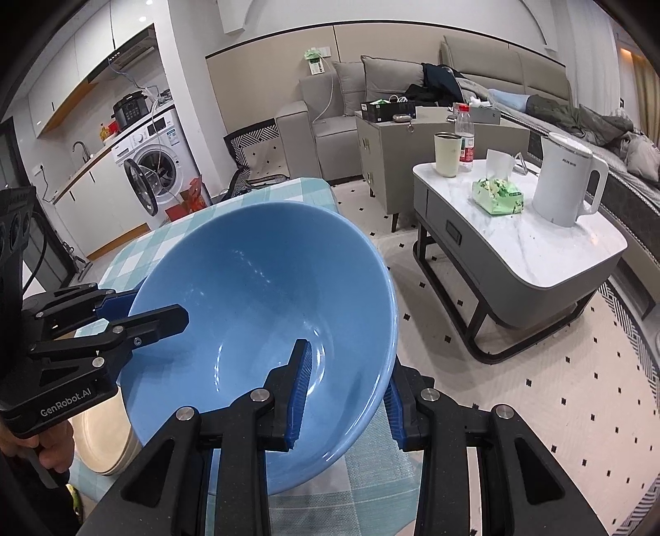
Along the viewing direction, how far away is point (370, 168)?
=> About 104.0 cm.
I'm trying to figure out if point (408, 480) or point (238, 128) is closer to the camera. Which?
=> Point (408, 480).
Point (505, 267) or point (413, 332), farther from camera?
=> Point (413, 332).
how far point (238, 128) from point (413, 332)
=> About 207.2 cm.
